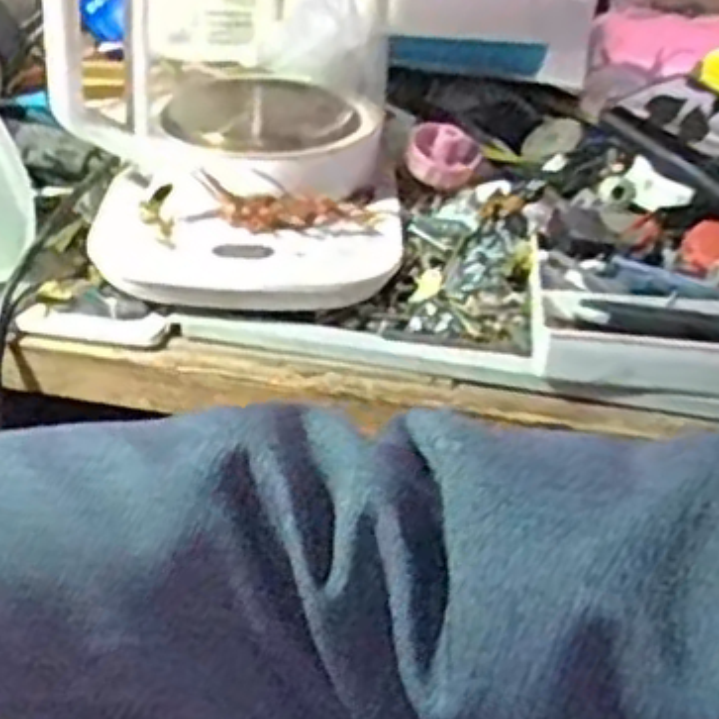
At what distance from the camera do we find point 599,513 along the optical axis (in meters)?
0.287

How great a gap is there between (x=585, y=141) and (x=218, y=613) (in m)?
0.479

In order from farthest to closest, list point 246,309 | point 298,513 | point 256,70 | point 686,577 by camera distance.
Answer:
point 256,70
point 246,309
point 298,513
point 686,577

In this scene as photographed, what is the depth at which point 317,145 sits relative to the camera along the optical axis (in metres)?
0.663

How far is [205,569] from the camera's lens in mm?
296

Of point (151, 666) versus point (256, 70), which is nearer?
point (151, 666)

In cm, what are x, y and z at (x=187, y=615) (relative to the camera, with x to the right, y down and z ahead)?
(-4.5, 6.7, 29.7)

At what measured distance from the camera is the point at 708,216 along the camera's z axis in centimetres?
63.9

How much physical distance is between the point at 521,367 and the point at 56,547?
338mm

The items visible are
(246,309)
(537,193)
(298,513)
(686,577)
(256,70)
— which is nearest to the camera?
(686,577)

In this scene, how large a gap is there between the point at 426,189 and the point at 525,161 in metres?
0.073

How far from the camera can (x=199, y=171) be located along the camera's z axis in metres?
0.632

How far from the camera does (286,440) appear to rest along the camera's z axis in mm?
316

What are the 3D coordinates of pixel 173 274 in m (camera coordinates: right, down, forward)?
(-0.098, -0.044, 0.609)

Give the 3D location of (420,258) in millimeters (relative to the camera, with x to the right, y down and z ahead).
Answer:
(32, -53, 639)

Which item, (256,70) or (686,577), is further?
(256,70)

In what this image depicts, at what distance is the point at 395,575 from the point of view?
29.6cm

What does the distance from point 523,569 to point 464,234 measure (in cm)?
38.6

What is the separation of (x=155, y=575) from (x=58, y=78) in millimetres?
417

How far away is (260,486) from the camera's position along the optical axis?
301 mm

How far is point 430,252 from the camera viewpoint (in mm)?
642

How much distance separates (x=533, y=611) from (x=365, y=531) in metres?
0.049
